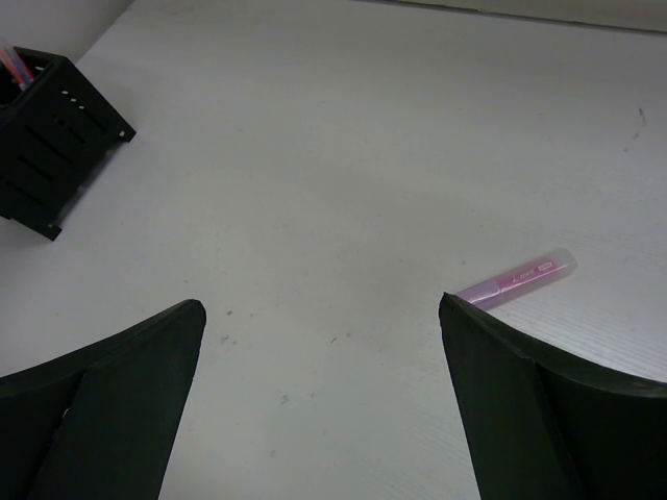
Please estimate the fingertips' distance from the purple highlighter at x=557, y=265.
around 0.297 m

